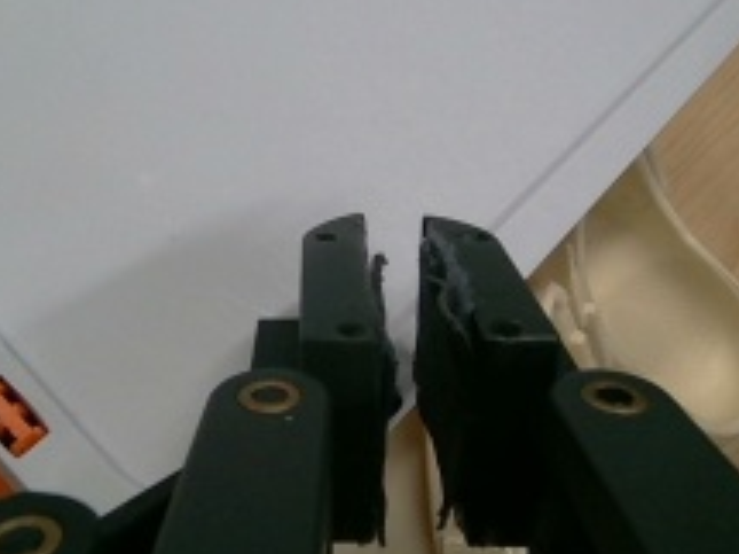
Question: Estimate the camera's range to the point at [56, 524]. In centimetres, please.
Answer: 5.9

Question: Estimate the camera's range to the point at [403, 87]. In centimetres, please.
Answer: 13.4

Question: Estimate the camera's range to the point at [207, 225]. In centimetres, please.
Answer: 9.6

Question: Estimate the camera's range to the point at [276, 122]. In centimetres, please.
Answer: 10.8

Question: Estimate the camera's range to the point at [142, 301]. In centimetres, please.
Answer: 8.8

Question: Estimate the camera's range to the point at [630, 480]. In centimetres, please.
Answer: 6.5

